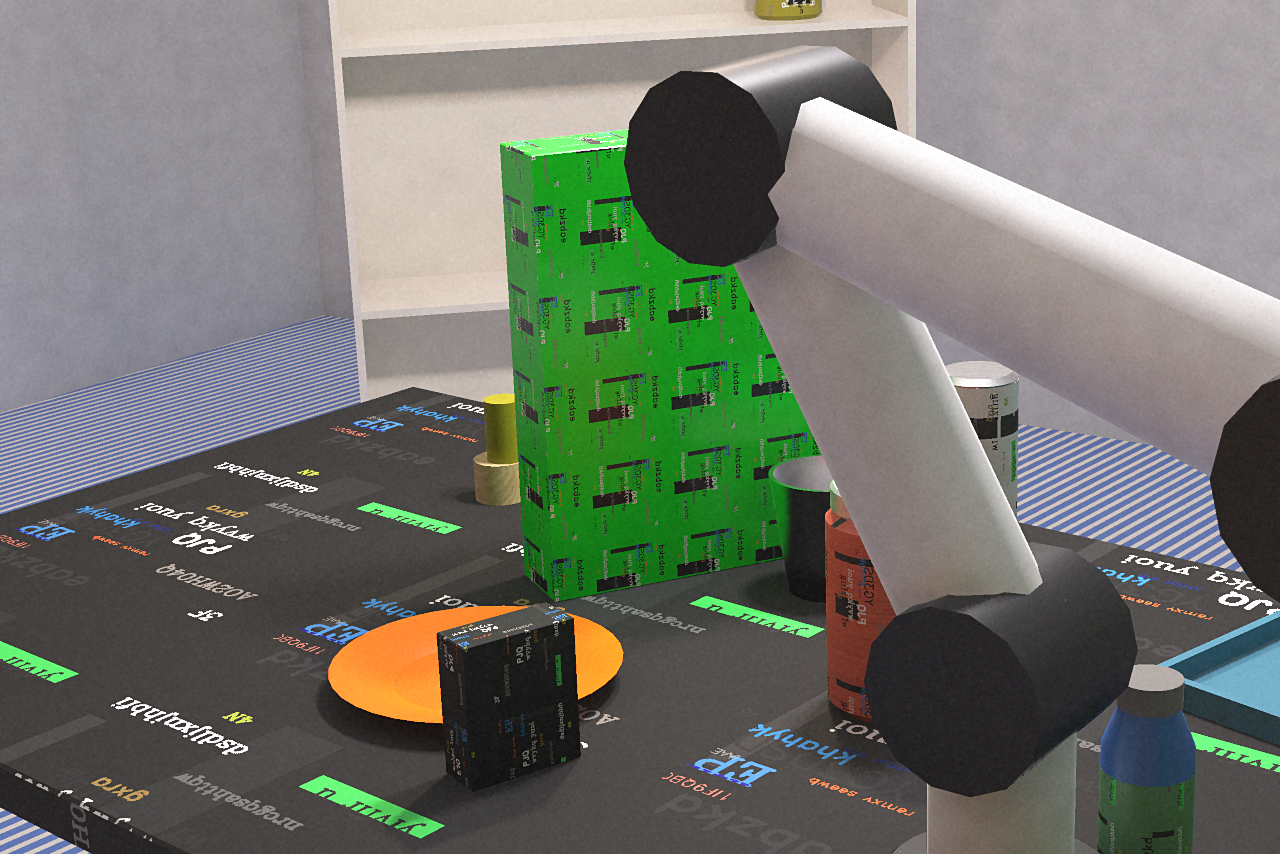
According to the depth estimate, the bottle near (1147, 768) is 0.94 meters from the camera.
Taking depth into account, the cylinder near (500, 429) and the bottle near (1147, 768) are 0.70 meters apart.
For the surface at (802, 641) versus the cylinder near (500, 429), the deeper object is the cylinder near (500, 429).
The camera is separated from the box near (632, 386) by 1.35 meters.
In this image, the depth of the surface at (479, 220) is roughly 2.75 meters.
